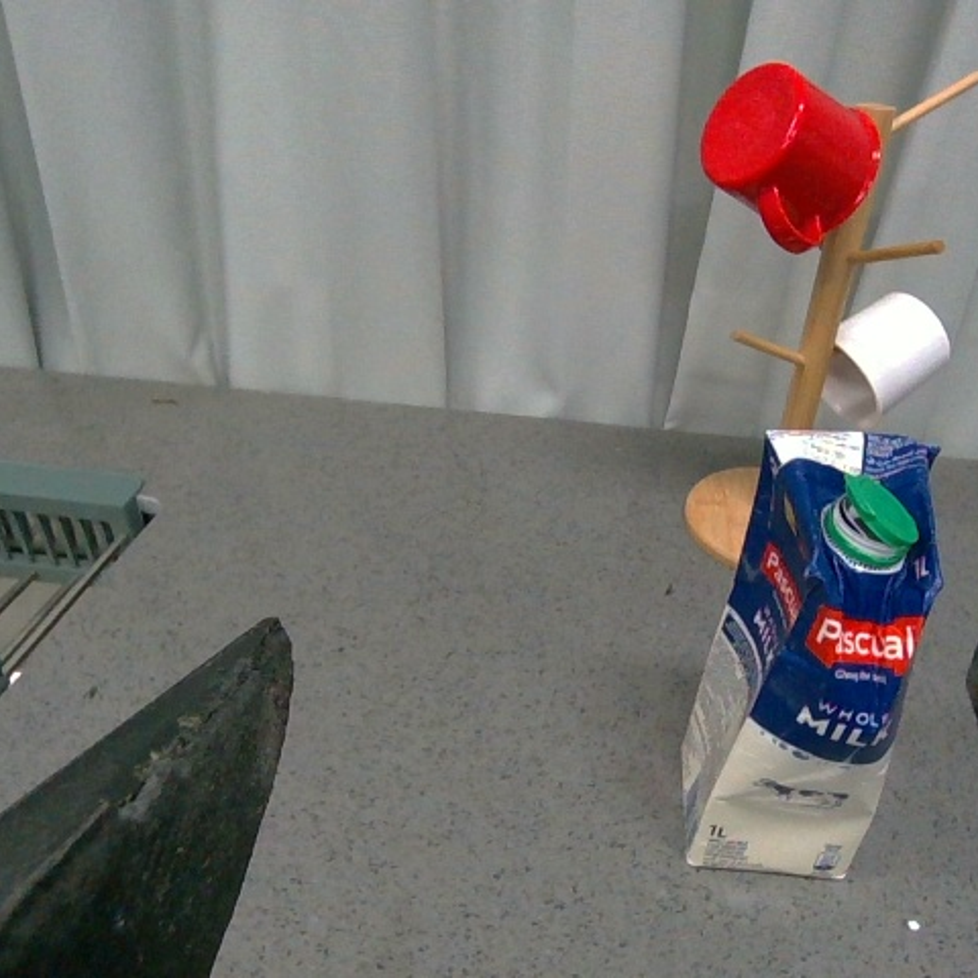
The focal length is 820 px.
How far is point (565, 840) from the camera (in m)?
0.384
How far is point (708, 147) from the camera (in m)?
0.431
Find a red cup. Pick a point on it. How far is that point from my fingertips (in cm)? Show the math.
Where the fingertips would meet: pixel (632, 648), depth ≈ 10.2 cm
Red cup: pixel (789, 155), depth ≈ 39.8 cm
Forward = object depth − fingertip depth = 39.8 − 10.2 = 29.6 cm
Right of the fingertips ≈ 10.7 cm
Down from the fingertips ≈ -18.8 cm
Total distance = √(forward² + right² + down²) = √(29.6² + 10.7² + (-18.8)²) = 36.7 cm
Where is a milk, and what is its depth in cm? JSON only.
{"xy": [816, 675], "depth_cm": 28.3}
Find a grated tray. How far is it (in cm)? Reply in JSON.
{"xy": [1, 553], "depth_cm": 61.2}
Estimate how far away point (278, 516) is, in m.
0.583
